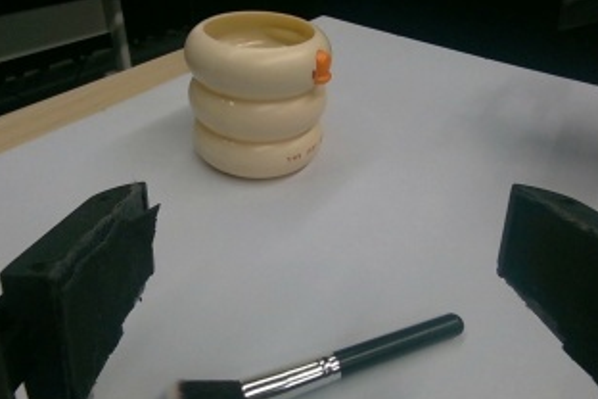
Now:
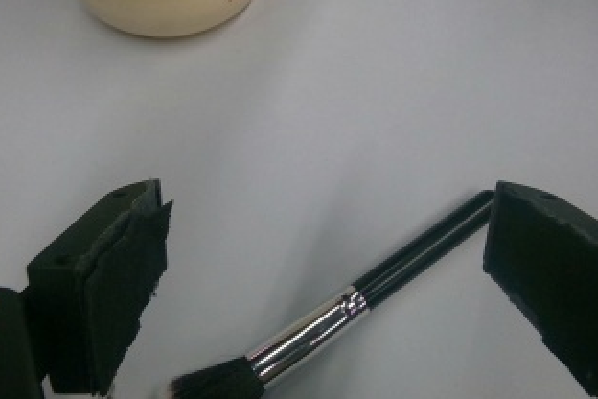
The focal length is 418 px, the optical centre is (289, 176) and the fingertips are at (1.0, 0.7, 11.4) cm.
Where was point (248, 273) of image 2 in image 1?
[253, 328]
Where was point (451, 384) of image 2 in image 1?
out of view
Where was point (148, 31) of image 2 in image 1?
[232, 170]
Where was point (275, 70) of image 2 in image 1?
[310, 209]
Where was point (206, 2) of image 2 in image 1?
[273, 159]
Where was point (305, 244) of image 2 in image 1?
[302, 319]
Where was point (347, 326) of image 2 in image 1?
[322, 381]
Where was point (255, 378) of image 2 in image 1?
[239, 395]
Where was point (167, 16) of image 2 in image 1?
[246, 163]
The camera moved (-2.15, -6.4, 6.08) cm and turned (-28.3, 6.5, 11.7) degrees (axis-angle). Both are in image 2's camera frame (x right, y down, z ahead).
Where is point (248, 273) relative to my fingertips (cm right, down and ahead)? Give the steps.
Match in image 1: (253, 328)
Lens distortion: small
With the camera's turn undone = (253, 328) rotated by (28.3, -6.5, -11.7) degrees = (217, 125)
Parallax in y = 125 - 273 = -148 px
Pixels from centre = 125 - 176 = -51 px
Depth = (focal length · move down - pixels from centre · move ahead) / parallax = (418 · (-6.4) - (-51) · 6.08) / (-148) = (-2675.2 - (-310.08)) / (-148) = -2365.12 / (-148) = 16.0 cm
Right of the camera = (x - centre x) · depth / focal length = (248 - 289) · 16.0 / 418 = -1.6 cm
Down from the camera = (y - centre y) · depth / focal length = (273 - 176) · 16.0 / 418 = 3.7 cm
From the fingertips = (right, down, depth) - fingertips = (-1.6, 3.7, 16.0) - (1.0, 0.7, 11.4) = (-2.6, 3.0, 4.6) cm
Between the fingers? no
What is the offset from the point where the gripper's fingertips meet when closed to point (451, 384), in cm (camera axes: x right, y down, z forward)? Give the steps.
Match in image 1: out of view, so can't triangulate
Depth by eye ≈ 15.1 cm
Right of the camera = (x - centre x) · depth / focal length = (451 - 289) · 15.1 / 418 = 5.9 cm
Down from the camera = (y - centre y) · depth / focal length = (384 - 176) · 15.1 / 418 = 7.5 cm
From the fingertips = (right, down, depth) - fingertips = (5.9, 7.5, 15.1) - (1.0, 0.7, 11.4) = (4.9, 6.8, 3.7) cm
Between the fingers? no
